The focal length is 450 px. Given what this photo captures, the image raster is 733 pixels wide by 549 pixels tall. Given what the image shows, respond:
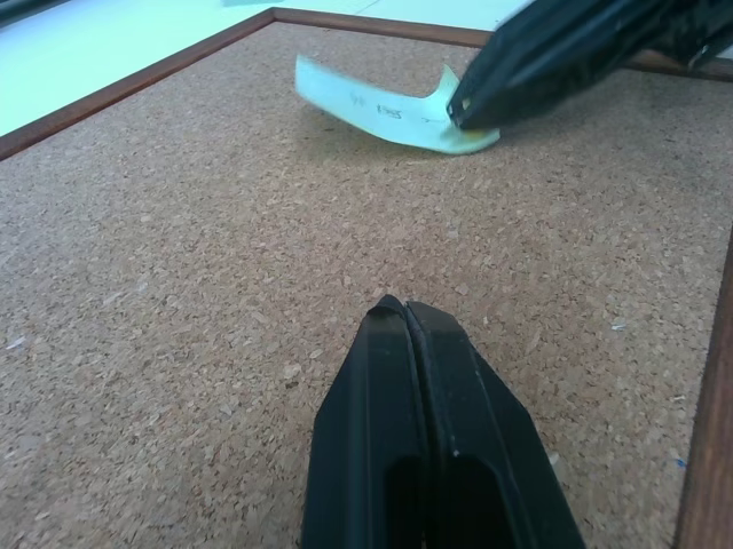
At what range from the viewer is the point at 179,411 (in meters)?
0.101

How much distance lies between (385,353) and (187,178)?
12.3 centimetres

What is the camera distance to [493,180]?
149 millimetres

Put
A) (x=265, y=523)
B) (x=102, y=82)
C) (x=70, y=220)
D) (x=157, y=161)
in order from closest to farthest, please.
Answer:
1. (x=265, y=523)
2. (x=70, y=220)
3. (x=157, y=161)
4. (x=102, y=82)

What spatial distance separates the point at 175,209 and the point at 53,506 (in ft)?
0.311

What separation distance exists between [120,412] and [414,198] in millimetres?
101

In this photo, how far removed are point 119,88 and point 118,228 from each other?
0.403 ft

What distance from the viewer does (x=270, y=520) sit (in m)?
0.084

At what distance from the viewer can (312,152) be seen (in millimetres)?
171

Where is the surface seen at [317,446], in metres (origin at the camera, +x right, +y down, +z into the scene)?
(-0.008, 0.024, 0.066)

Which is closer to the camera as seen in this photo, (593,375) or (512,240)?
(593,375)

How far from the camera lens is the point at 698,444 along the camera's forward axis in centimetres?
8.6

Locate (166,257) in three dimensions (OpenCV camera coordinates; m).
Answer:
(-0.062, -0.007, 0.136)

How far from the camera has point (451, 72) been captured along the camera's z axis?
7.73 inches

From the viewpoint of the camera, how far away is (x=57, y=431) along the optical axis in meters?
0.100

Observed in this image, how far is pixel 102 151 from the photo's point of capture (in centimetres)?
18.7

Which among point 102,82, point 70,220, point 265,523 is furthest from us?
point 102,82

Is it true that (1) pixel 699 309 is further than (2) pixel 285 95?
No

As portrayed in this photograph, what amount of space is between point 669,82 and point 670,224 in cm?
9.5

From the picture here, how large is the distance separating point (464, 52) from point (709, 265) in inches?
6.41

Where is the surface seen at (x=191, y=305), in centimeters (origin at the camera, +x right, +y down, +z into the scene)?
(-4.9, 0.7, 12.2)

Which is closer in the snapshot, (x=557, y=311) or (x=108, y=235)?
(x=557, y=311)

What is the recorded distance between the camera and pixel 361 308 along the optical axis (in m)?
0.117
